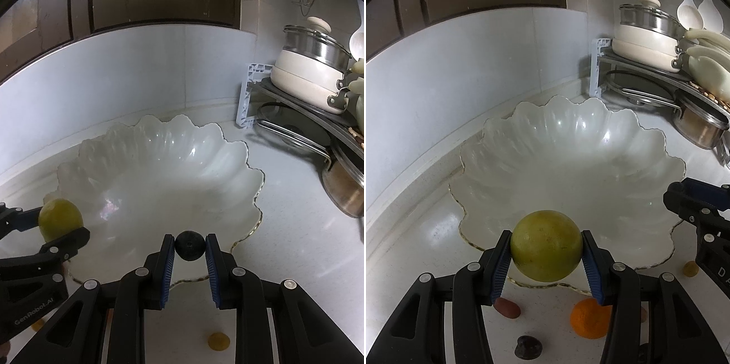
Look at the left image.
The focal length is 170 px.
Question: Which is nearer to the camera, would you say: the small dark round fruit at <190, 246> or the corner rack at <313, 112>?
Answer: The small dark round fruit

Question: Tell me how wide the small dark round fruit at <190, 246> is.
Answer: 2.1 cm

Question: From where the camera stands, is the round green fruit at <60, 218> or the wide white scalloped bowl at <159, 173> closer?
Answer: The round green fruit

